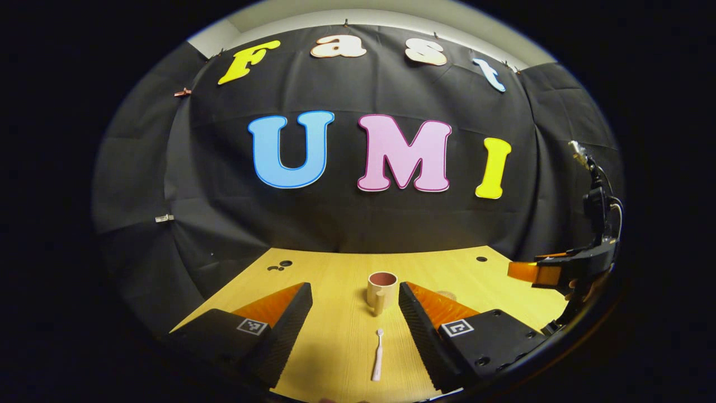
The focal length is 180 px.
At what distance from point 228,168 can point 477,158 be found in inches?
40.33

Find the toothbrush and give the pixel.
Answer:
[378, 354]

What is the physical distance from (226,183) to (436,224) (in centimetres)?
90.2

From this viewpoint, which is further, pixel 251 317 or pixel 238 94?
pixel 238 94

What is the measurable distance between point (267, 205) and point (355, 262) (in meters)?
0.441

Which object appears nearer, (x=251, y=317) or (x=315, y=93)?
(x=251, y=317)

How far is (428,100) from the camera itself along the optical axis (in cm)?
53.5

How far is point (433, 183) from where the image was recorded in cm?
63.8

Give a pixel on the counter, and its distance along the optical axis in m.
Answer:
(336, 273), 0.598 m

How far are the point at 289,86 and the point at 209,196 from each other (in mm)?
611

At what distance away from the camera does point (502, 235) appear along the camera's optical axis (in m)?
0.708

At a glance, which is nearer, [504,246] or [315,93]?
[315,93]

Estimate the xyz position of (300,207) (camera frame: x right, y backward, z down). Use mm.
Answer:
(-218, -666, 9)

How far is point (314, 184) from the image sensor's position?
639mm

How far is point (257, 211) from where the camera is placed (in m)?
0.666

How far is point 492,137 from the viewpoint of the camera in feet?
1.835

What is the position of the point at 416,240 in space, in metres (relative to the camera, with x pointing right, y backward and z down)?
(0.255, -0.724, 0.168)

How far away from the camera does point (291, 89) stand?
1.675 feet

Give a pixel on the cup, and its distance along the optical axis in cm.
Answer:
(381, 290), 39.1 cm

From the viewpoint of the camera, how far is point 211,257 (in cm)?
57.5
